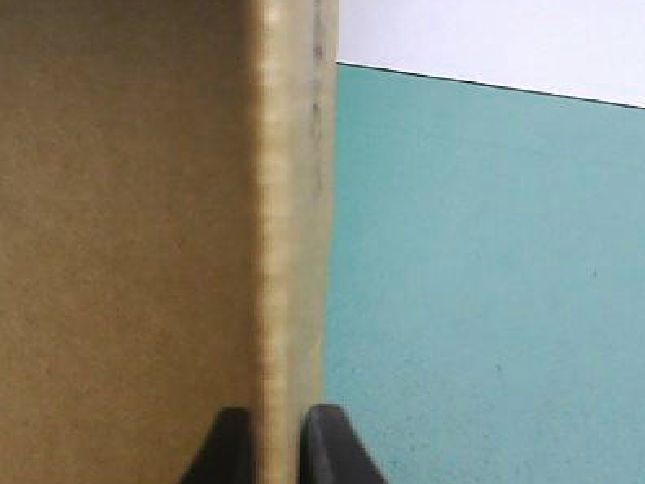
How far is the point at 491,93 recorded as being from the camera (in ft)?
1.923

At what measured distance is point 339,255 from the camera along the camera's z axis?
0.523m

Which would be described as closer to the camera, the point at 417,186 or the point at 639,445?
the point at 639,445

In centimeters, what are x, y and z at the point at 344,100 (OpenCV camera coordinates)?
(1.6, -10.3, 59.0)

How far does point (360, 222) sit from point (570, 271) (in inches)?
5.27

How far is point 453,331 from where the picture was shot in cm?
49.2

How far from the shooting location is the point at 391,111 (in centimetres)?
58.3

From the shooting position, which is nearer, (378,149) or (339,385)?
(339,385)

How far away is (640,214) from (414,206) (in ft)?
0.463

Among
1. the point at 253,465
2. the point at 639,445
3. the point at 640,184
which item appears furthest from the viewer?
the point at 640,184

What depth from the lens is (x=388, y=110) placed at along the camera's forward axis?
58.3 centimetres

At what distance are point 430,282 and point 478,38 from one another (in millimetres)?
193

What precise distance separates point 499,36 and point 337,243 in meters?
0.195

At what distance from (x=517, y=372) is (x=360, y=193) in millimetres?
156

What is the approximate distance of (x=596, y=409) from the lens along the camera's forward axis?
1.523ft

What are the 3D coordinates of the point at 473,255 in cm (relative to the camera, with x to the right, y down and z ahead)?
(9.5, 0.8, 51.9)

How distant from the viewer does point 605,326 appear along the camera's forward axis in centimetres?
49.0

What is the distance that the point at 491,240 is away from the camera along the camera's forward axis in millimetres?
524

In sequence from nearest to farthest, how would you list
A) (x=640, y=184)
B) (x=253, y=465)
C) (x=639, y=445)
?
(x=253, y=465)
(x=639, y=445)
(x=640, y=184)

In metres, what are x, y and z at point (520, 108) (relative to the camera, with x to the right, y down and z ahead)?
(0.138, -0.094, 0.578)

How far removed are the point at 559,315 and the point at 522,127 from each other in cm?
14.4

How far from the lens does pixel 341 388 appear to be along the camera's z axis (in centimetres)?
47.6

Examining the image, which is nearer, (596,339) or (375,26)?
(596,339)
